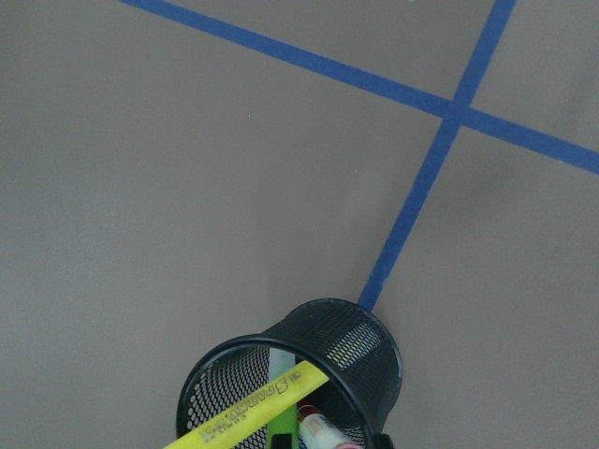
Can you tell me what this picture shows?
A black mesh cup holding a few colourful stick-shaped items sits on a plain grey surface marked with crossing blue lines.

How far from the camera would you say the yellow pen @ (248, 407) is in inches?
Approximately 8.0 inches.

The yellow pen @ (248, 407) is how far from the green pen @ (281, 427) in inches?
0.8 inches or so.

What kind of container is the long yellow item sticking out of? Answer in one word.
Cup

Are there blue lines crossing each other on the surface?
Yes, two blue lines cross on the surface.

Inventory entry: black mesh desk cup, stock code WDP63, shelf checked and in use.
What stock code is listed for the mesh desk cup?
The stock code listed is WDP63.

